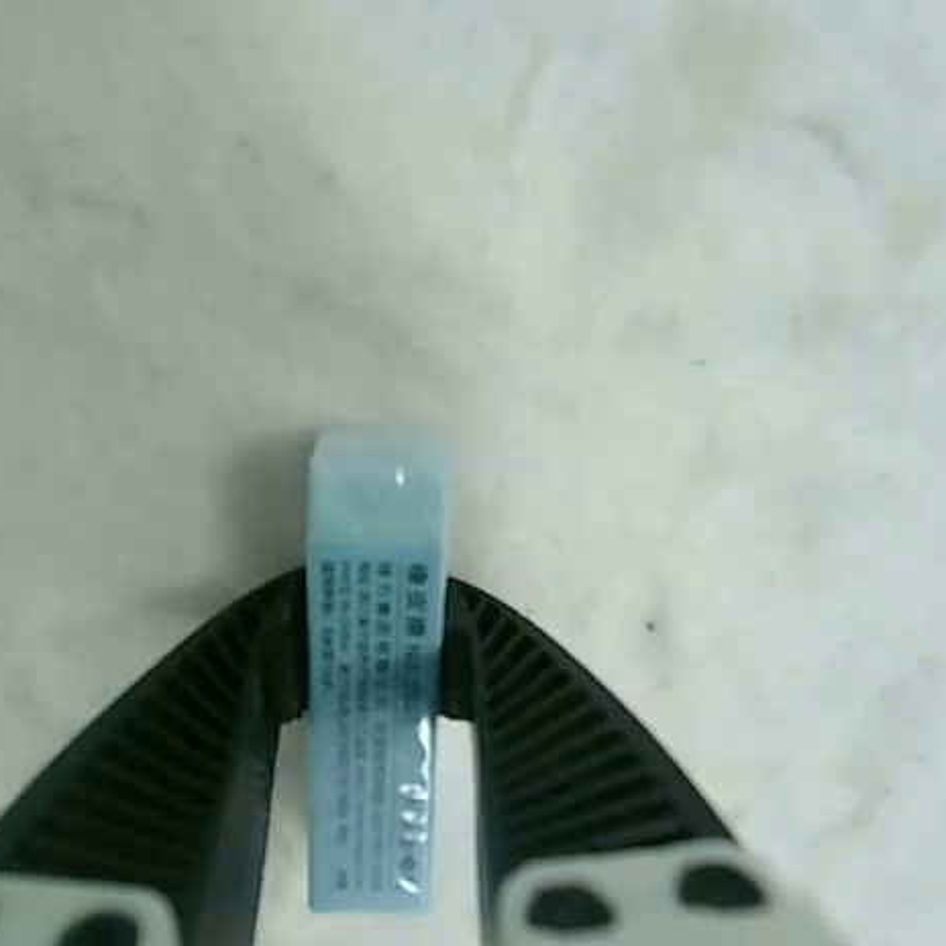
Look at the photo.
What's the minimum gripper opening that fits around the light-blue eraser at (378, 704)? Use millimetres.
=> roughly 16 millimeters
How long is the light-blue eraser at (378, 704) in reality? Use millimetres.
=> roughly 65 millimeters
